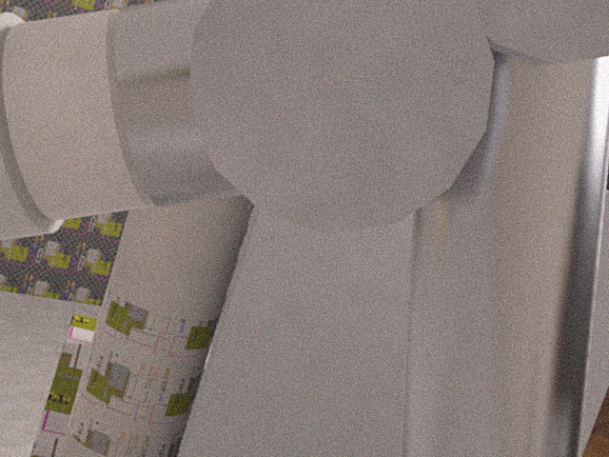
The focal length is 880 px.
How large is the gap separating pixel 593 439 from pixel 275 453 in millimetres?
428

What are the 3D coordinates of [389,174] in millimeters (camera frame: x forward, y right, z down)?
(280, 27, -17)

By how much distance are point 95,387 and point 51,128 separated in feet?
1.30

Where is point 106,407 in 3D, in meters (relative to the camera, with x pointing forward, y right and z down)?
(0.647, -0.145, 0.130)

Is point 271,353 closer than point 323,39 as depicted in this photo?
No

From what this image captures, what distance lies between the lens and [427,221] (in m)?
0.34

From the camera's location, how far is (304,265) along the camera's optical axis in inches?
21.54

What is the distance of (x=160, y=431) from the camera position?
657mm

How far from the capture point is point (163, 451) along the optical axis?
666 millimetres

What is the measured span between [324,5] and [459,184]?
0.09 meters

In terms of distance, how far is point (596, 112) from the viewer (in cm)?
31.4

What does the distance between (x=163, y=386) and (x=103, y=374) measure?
0.147 feet

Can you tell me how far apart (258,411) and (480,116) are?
33.4cm

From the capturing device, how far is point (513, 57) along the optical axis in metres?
0.30

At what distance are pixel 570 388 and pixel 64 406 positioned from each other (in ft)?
1.91

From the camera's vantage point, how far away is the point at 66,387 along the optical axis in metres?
0.85

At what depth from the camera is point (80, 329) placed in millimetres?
1015

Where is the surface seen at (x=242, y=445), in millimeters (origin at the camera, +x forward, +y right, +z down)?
(566, -40, 139)

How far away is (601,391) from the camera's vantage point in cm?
56.1
